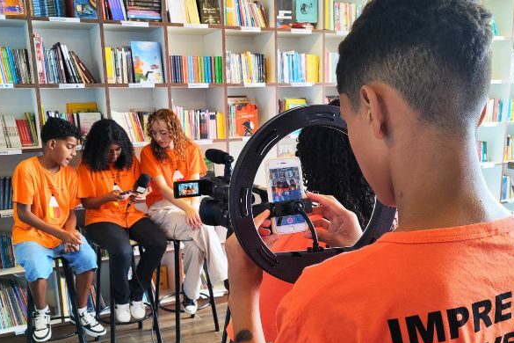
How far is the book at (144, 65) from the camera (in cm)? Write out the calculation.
Edges: (146, 41), (146, 83)
Physical size parallel to the image plane ~ 28.1 cm
Size in pixels = 83 - 41 = 42 px
Focal length ~ 480 px
Distance from the camera = focal length * physical size / size in pixels = 480 * 28.1 / 42 = 321.1 cm
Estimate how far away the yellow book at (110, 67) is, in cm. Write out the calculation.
Edges: (108, 46), (111, 83)
Physical size parallel to the image plane ~ 24.0 cm
Size in pixels = sqrt((111 - 108)**2 + (83 - 46)**2) = 37 px
Distance from the camera = focal length * physical size / size in pixels = 480 * 24.0 / 37 = 311.4 cm
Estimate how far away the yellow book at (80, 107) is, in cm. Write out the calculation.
Edges: (66, 108), (98, 106)
Physical size parallel to the image plane ~ 22.0 cm
Size in pixels = sqrt((98 - 66)**2 + (108 - 106)**2) = 32 px
Distance from the camera = focal length * physical size / size in pixels = 480 * 22.0 / 32 = 330.0 cm
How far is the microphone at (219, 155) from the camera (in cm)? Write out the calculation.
Edges: (205, 152), (233, 160)
Physical size parallel to the image plane ~ 7.1 cm
Size in pixels = sqrt((233 - 205)**2 + (160 - 152)**2) = 29 px
Distance from the camera = focal length * physical size / size in pixels = 480 * 7.1 / 29 = 117.5 cm
